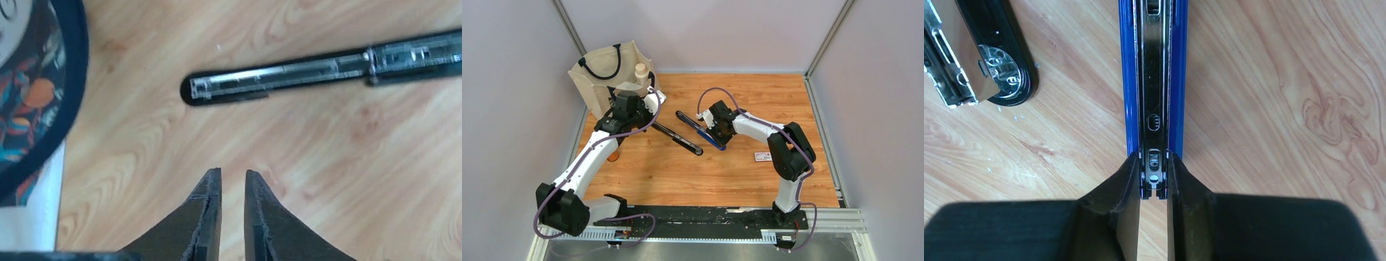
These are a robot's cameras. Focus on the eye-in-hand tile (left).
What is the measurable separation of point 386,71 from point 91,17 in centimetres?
25.9

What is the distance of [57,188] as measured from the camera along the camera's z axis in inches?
15.21

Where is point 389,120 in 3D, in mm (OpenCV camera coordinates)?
(118, -7, 303)

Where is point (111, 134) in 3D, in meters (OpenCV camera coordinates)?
(-0.108, 0.004, 0.371)

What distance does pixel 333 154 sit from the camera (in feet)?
1.03

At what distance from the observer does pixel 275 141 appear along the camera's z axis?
0.33 metres

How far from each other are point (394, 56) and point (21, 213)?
0.33 m

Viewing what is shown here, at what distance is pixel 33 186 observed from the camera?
1.218 ft

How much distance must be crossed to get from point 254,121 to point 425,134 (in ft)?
0.42

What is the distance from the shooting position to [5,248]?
0.35m

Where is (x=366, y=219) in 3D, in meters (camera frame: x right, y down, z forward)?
(0.102, 0.067, 0.309)

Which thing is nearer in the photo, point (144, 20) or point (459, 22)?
point (459, 22)

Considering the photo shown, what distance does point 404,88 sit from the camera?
300mm

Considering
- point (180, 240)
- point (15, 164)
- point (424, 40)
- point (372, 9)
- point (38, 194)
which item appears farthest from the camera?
point (38, 194)

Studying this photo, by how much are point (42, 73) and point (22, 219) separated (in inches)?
5.63

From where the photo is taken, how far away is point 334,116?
31.5 centimetres

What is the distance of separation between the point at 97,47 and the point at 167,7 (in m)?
0.07

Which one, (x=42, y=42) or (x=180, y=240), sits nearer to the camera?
(x=180, y=240)

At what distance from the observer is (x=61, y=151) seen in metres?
0.38

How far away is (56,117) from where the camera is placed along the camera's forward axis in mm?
248

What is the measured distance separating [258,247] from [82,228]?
13.25 inches

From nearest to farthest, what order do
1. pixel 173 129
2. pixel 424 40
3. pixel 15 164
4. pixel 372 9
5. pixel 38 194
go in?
pixel 15 164 < pixel 424 40 < pixel 372 9 < pixel 173 129 < pixel 38 194

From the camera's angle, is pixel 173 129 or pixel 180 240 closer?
pixel 180 240
